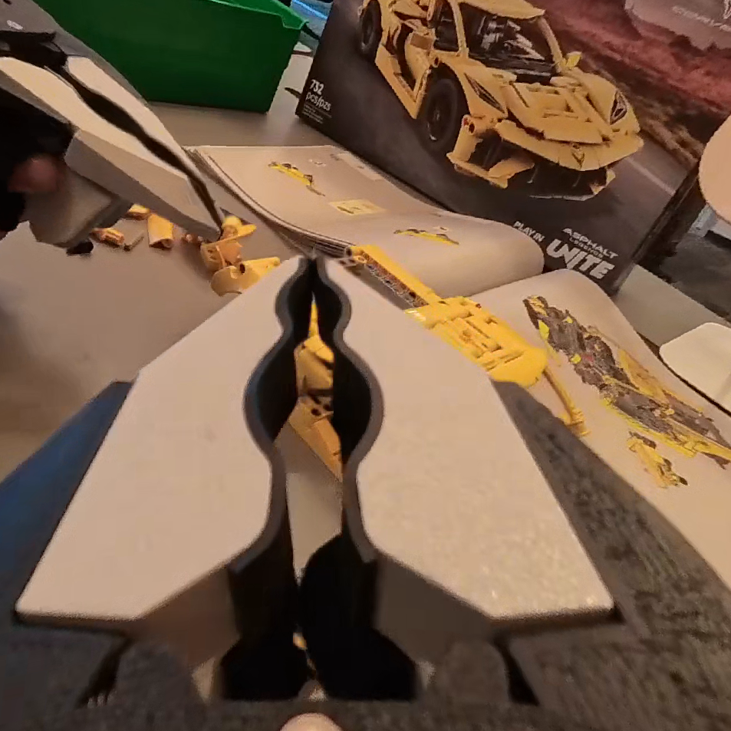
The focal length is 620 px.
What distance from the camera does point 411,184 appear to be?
0.621m

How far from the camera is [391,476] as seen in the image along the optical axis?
0.081m

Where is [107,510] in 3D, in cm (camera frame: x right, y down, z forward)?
(-3.1, 1.7, 7.4)

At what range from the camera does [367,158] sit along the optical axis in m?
0.640

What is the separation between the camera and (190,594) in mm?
66

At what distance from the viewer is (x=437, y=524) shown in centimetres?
7.6

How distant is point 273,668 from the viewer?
0.206 m

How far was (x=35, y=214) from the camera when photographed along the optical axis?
23.9cm

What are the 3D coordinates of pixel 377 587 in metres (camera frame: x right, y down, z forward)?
(0.001, 0.025, 0.072)

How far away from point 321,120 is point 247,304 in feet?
1.973

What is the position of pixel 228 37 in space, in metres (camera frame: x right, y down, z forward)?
(-0.131, -0.312, 0.561)

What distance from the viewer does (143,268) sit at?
359 millimetres

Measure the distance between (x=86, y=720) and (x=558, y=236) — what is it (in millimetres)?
563

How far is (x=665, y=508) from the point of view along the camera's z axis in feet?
1.179
